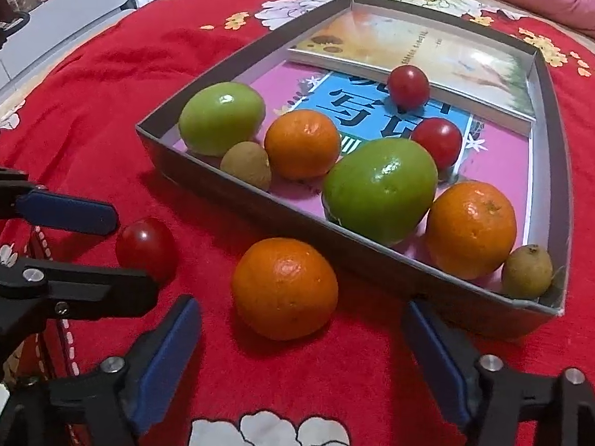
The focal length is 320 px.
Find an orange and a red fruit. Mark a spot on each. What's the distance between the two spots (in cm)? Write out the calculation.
Orange: at (285, 286), depth: about 11.0 cm
Red fruit: at (146, 244), depth: about 13.5 cm
Offset in the image plane: about 6.7 cm
Depth offset = 13.5 - 11.0 = 2.5 cm
Straight-line distance = sqrt(offset in the image plane^2 + depth offset^2) = sqrt(6.7^2 + 2.5^2) = 7.2 cm
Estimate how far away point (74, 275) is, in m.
0.08
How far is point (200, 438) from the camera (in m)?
0.10
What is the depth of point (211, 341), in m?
0.12
